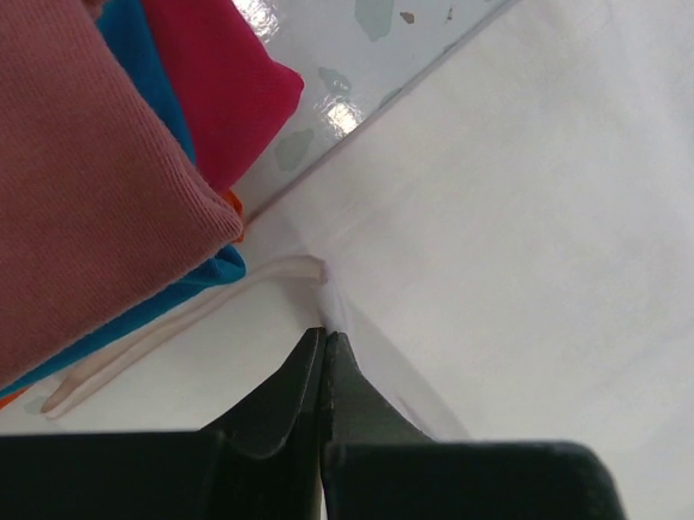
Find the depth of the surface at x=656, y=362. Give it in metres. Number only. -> 0.222
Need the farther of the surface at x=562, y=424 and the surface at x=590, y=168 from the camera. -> surface at x=562, y=424
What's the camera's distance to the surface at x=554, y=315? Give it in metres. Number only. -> 0.202
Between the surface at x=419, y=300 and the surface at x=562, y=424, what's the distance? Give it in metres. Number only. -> 0.105
